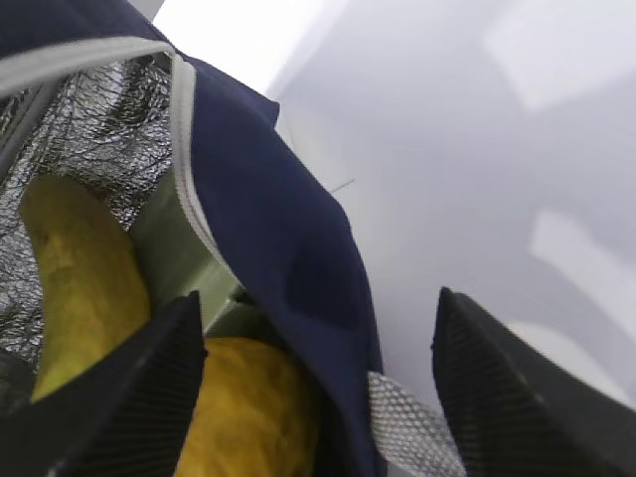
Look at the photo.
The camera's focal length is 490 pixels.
[request] How far off is the spot at (471, 243) from whoever took this picture in mm? Tell me briefly.
[reply] The spot at (471, 243) sits 199 millimetres from the camera.
[request] How far back from the lens is the spot at (191, 167) in mm? Answer in a sentence.
[reply] Seen from the camera, the spot at (191, 167) lies at a depth of 127 millimetres.
[request] Find the distance between the spot at (565, 174) and the camera. Give it in mm. Answer in a sentence.
[reply] The picture puts the spot at (565, 174) at a depth of 184 millimetres.
[request] Looking at this photo, is the spot at (621, 184) or the spot at (448, 366) farther from where the picture was taken? Answer in a sentence.
[reply] Between the spot at (621, 184) and the spot at (448, 366), the more distant from the lens is the spot at (621, 184).
[request] From where this photo was taken, how far away is the spot at (491, 238) in mm? Answer in a sentence.
[reply] The z-distance from the camera to the spot at (491, 238) is 195 millimetres.
[request] What's the depth to the spot at (603, 49) in mm? Answer in a sentence.
[reply] By my estimate, the spot at (603, 49) is 186 millimetres from the camera.
[request] How far would I have to move to get from the spot at (191, 167) to the spot at (448, 366) in a straight line in mm? Answer in a sentence.
[reply] A string stretched from the spot at (191, 167) to the spot at (448, 366) would measure 79 millimetres.
